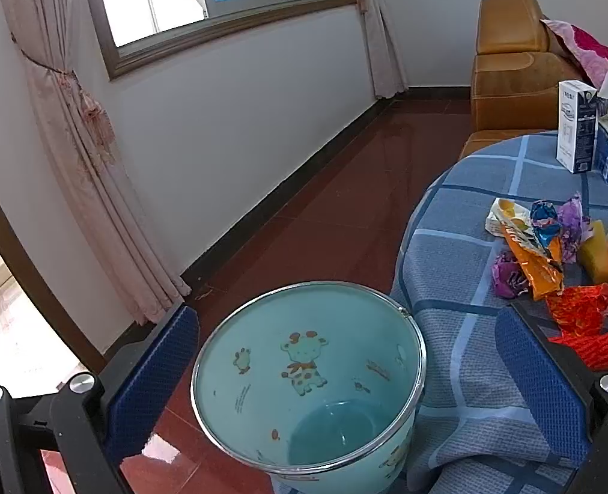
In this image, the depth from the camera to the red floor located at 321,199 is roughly 6.0 feet.
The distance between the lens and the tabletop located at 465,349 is 0.9 feet.
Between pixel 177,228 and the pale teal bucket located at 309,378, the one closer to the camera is the pale teal bucket located at 309,378.
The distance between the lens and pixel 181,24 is 3.9 feet.
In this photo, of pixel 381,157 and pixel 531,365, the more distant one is pixel 381,157.
